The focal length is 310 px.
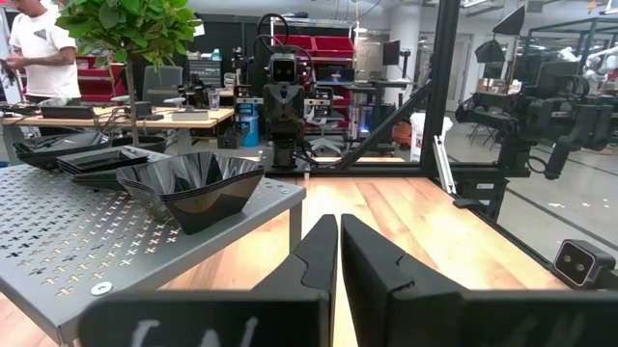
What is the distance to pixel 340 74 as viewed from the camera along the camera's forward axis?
4.110 m

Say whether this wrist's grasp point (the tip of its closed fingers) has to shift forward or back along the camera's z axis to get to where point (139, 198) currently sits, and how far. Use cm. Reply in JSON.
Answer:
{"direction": "forward", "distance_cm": 11.6}

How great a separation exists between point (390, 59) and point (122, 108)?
121.58 inches

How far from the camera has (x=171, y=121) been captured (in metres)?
1.829

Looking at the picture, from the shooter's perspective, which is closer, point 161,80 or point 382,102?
point 161,80

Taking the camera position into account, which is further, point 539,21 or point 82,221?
point 539,21

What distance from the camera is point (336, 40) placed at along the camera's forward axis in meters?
4.126

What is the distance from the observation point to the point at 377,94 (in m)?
3.817

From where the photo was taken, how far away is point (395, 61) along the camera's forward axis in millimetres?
3849

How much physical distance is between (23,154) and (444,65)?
0.749 meters

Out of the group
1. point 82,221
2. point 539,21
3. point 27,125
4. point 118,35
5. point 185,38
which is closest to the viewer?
point 82,221

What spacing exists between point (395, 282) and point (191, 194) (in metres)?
0.170

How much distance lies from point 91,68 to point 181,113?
2898 mm

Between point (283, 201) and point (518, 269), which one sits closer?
point (283, 201)

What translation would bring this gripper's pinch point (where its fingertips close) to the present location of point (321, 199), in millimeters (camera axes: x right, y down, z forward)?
(9, 26, 532)

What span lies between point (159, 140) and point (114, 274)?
1.959 feet

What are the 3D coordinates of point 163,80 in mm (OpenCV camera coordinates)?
(-1653, -1080, 3474)

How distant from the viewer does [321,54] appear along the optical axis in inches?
163.67

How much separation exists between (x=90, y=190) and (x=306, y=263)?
31.0 cm

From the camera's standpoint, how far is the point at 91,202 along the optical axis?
27.0cm

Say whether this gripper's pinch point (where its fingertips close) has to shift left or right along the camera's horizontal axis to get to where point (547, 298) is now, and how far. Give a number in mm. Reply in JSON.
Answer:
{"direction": "right", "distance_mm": 17}

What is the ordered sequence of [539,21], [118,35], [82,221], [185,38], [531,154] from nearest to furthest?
[82,221] → [118,35] → [185,38] → [531,154] → [539,21]

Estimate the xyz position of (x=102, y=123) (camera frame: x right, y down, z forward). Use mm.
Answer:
(-1233, -314, 1830)

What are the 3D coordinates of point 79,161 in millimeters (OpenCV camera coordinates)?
(-232, -15, 309)

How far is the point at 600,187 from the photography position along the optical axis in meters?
3.241

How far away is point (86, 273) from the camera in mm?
177

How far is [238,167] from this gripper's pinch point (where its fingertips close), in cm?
17.8
